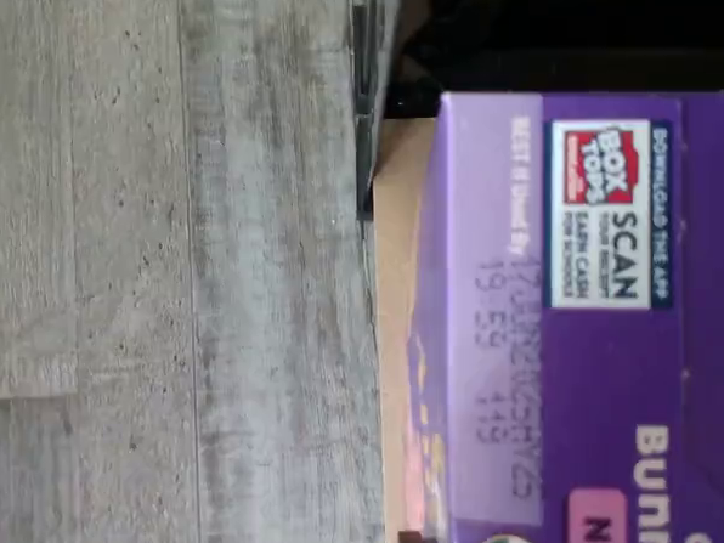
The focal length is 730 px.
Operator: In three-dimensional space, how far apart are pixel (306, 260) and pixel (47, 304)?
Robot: 129 mm
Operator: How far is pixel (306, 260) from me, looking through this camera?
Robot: 370 mm
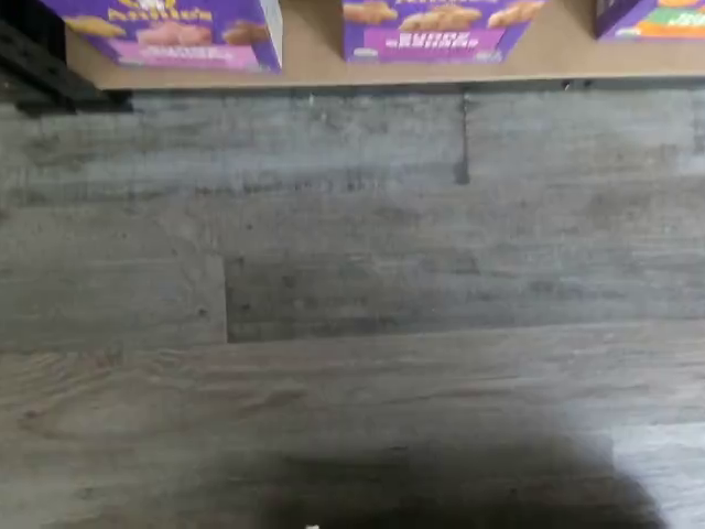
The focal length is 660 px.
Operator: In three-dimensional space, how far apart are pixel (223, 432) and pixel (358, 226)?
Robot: 238 mm
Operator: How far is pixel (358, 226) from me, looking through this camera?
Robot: 644 mm
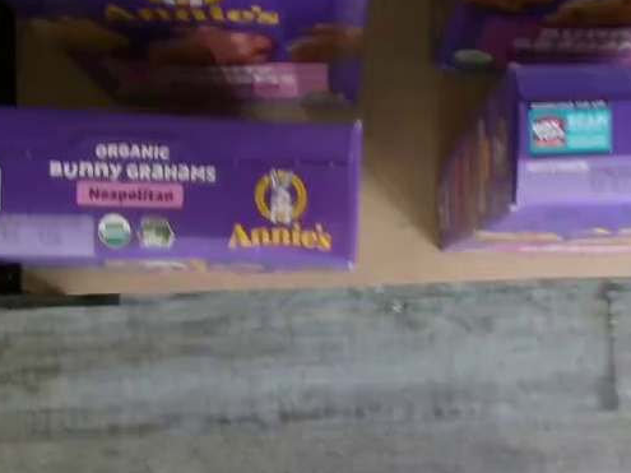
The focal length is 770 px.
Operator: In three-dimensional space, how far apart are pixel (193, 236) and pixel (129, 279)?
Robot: 215 mm
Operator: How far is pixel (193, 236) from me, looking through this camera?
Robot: 234 mm
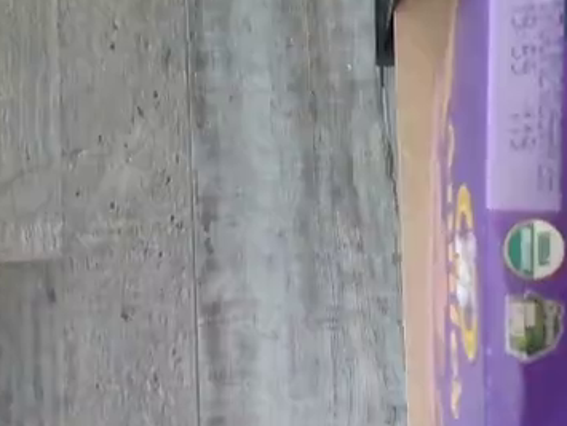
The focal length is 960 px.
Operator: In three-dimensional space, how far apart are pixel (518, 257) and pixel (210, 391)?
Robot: 293 mm
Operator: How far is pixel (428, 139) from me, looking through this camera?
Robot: 353 mm
